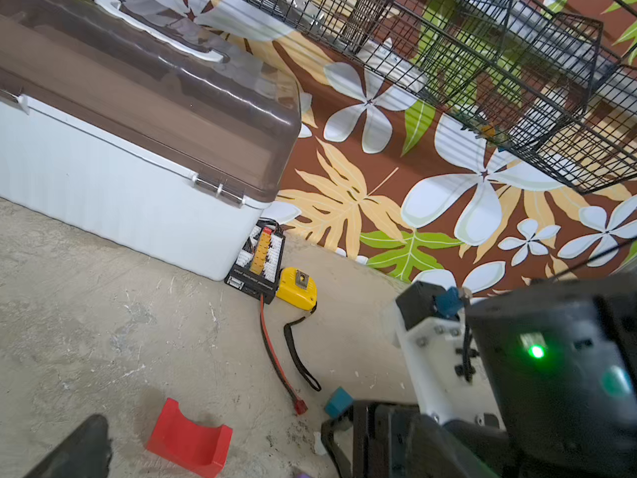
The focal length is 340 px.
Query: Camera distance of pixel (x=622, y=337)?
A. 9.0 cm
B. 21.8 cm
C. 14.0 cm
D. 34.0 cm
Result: C
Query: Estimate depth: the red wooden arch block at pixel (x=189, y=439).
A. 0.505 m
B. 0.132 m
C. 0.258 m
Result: C
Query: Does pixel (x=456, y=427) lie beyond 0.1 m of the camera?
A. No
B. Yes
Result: B
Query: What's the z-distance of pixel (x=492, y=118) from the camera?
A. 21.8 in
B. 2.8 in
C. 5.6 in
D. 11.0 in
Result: A
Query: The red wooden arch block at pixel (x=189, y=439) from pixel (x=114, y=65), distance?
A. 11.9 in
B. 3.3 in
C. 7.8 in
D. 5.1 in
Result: A
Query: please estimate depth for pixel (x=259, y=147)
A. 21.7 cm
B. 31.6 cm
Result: B
